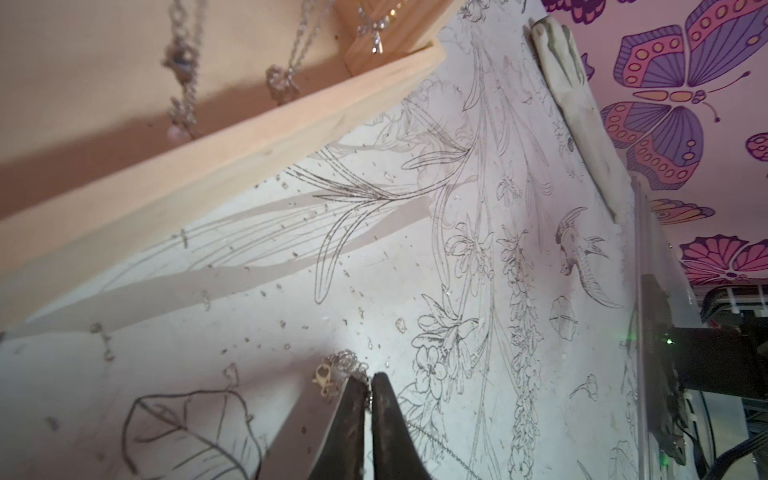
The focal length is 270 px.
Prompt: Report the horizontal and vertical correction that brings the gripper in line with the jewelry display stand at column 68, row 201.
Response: Left 5.4 centimetres / up 7.2 centimetres

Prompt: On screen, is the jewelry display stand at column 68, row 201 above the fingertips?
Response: Yes

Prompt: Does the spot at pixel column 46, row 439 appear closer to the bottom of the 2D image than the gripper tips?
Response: Yes

